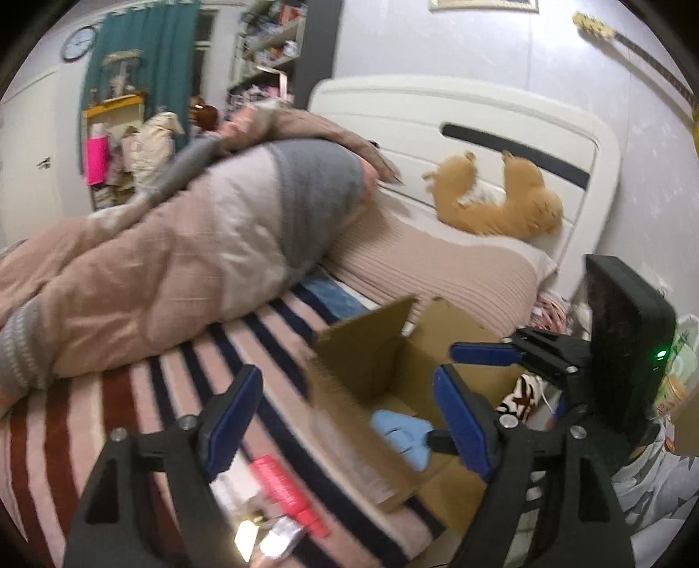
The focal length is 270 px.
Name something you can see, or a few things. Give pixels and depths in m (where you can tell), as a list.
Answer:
- box (363, 358): 0.304 m
- pink tube (286, 490): 0.234 m
- white headboard (481, 113): 0.642 m
- striped sheet (131, 415)
- plush toy (500, 218): 0.645 m

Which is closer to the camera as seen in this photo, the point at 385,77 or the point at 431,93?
the point at 431,93

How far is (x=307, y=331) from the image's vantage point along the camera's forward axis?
18.97 inches

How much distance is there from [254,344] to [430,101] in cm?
97.7

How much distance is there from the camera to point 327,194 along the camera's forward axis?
1.660 feet

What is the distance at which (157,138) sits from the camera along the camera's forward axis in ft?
3.981

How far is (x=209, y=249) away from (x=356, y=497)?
1.356ft

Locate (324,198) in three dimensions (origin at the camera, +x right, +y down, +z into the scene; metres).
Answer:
(-0.047, -0.192, 0.506)

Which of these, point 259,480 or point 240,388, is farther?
point 259,480

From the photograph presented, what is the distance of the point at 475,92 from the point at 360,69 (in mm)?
775

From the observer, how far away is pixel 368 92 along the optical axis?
3.096ft

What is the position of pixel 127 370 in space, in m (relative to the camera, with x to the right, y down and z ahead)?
(-0.384, 0.130, 0.334)

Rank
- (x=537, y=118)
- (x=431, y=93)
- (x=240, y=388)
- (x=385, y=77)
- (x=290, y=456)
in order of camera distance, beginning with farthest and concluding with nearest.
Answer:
(x=385, y=77)
(x=431, y=93)
(x=537, y=118)
(x=290, y=456)
(x=240, y=388)

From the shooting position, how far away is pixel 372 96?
0.938 meters

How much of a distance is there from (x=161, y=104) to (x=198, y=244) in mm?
2565

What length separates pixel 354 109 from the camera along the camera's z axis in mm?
1032

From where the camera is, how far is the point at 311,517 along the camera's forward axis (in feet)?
0.704

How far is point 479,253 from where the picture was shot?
1.902ft
